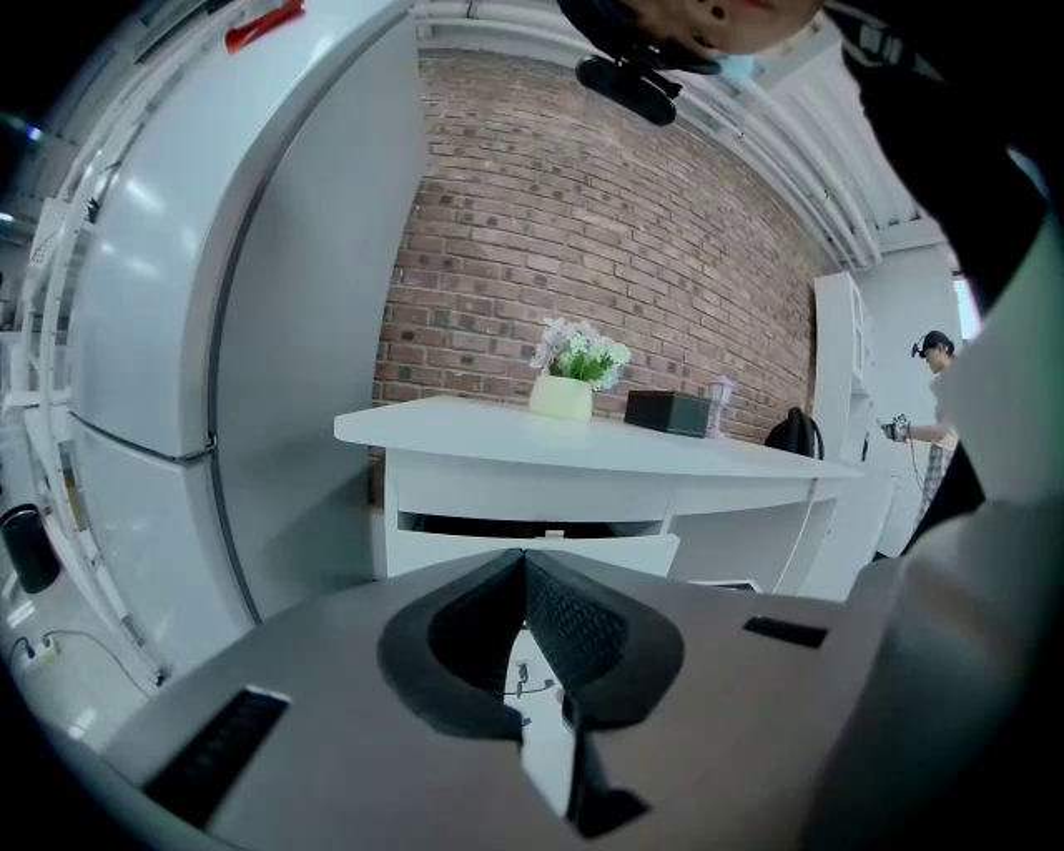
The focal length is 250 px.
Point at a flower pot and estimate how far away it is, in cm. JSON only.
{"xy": [567, 391], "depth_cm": 46.4}
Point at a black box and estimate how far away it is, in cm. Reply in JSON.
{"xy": [669, 411], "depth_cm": 53.4}
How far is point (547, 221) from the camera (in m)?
0.707
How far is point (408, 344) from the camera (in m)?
0.688
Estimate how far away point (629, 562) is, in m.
0.233
